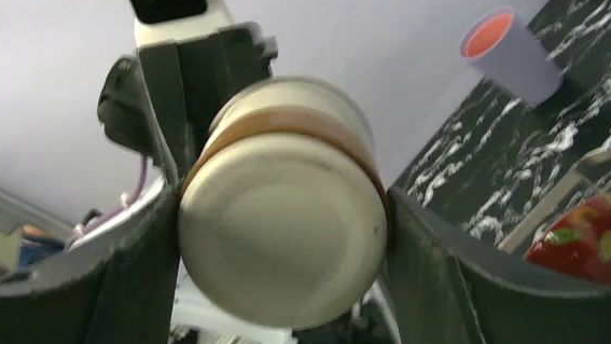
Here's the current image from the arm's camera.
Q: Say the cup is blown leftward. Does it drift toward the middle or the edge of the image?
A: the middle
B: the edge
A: A
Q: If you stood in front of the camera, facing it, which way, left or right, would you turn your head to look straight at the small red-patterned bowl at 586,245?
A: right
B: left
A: B
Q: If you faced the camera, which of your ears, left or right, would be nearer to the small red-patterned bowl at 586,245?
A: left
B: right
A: A
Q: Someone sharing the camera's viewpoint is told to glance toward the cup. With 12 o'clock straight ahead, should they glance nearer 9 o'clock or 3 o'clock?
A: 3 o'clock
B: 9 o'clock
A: A
